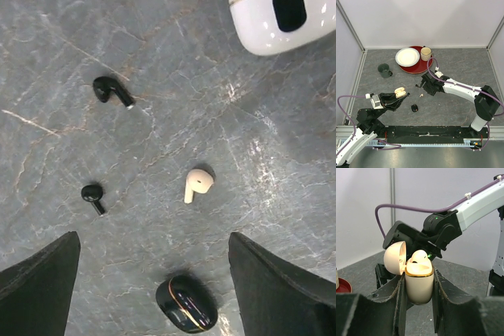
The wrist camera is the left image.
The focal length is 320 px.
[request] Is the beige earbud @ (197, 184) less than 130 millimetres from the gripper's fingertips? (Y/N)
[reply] Y
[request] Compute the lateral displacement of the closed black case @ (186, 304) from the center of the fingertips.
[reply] 25 millimetres right
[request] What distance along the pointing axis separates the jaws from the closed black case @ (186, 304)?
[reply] 17 millimetres
